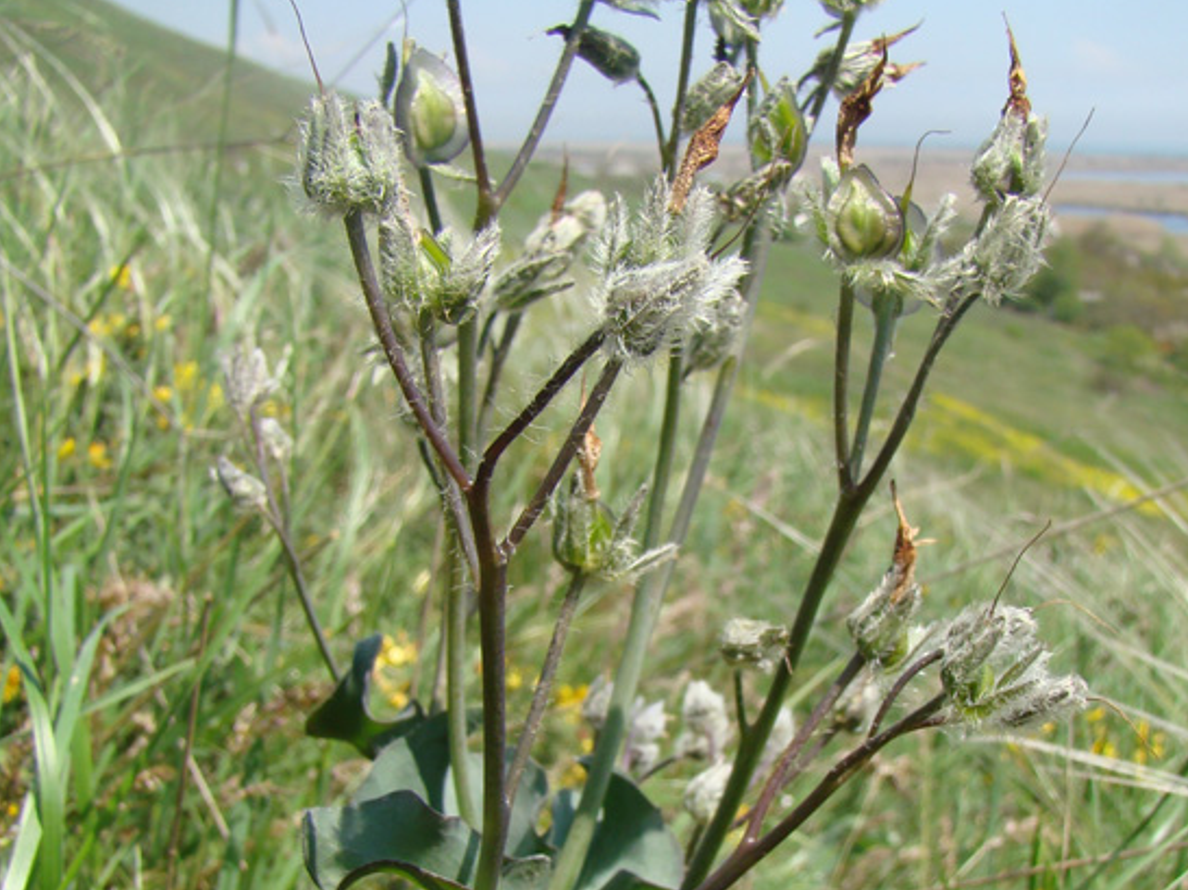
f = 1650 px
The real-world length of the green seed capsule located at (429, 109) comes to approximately 2.0 centimeters.
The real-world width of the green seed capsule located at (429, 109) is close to 1.1 centimeters.
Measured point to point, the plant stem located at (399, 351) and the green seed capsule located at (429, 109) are 6.9 centimeters apart.
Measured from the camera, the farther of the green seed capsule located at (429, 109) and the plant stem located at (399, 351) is the green seed capsule.
